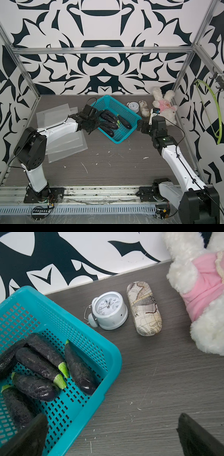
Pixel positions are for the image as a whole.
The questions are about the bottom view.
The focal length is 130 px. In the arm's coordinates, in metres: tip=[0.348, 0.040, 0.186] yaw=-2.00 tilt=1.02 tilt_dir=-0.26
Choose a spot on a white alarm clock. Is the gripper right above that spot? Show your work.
White alarm clock: at (110, 309)
Going straight down, the gripper lands at: (141, 425)
Error right in the image ≈ -0.050 m
Error up in the image ≈ 0.230 m
Image right, in the arm's axes = (cos(yaw), sin(yaw)) = (cos(-2.00), sin(-2.00)) = (-0.416, -0.909)
Image up, in the arm's axes = (-sin(yaw), cos(yaw)) = (0.909, -0.416)
Move = error right × image right + error up × image up = -0.050 × (-0.416, -0.909) + 0.230 × (0.909, -0.416) = (0.230, -0.050) m
Goal = tip + move = (0.348, 0.040) + (0.230, -0.050) = (0.578, -0.010) m
Length of the move = √(0.230² + (-0.050)²) = 0.235 m
Lined up (within 0.02 m)? 0.235 ≥ 0.02, so no
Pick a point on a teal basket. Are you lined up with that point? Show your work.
Teal basket: at (112, 356)
Going straight down, the gripper lands at: (141, 425)
Error right in the image ≈ -0.026 m
Error up in the image ≈ 0.083 m
Image right, in the arm's axes = (cos(yaw), sin(yaw)) = (cos(-2.00), sin(-2.00)) = (-0.416, -0.909)
Image up, in the arm's axes = (-sin(yaw), cos(yaw)) = (0.909, -0.416)
Move = error right × image right + error up × image up = -0.026 × (-0.416, -0.909) + 0.083 × (0.909, -0.416) = (0.086, -0.011) m
Goal = tip + move = (0.348, 0.040) + (0.086, -0.011) = (0.434, 0.029) m
Length of the move = √(0.086² + (-0.011)²) = 0.087 m
Lined up (within 0.02 m)? 0.087 ≥ 0.02, so no
